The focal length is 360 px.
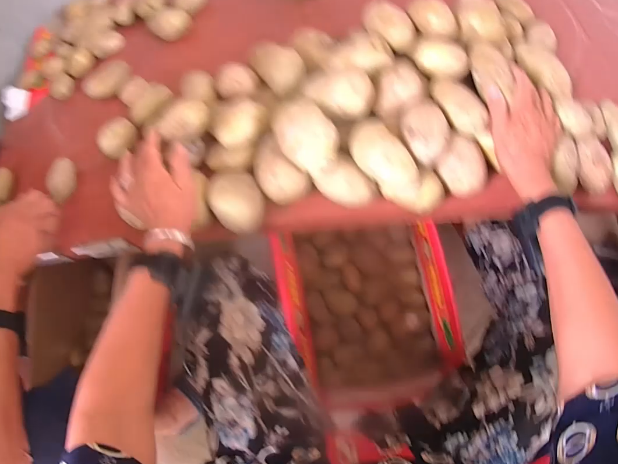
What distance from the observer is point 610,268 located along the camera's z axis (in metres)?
0.385

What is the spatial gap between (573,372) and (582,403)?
0.094ft

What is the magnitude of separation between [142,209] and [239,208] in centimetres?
11.3

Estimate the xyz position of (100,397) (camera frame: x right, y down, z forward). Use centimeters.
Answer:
(-16.7, 12.9, 22.9)

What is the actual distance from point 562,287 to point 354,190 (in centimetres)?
23.0

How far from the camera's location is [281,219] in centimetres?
41.6

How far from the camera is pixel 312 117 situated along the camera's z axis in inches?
13.62

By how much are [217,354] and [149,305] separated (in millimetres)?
167

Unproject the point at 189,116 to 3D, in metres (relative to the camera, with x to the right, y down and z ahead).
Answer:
(-0.139, -0.139, 0.394)

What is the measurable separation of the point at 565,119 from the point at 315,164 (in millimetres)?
326

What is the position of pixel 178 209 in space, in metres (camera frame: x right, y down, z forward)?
(-0.138, -0.026, 0.366)

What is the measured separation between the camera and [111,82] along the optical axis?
48.5 cm

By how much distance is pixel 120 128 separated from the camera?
445 mm

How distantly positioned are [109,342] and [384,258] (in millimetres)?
588

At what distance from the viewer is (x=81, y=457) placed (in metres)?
0.183

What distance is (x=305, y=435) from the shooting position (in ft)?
1.382

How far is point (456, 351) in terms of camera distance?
0.509m

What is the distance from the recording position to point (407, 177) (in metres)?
0.341
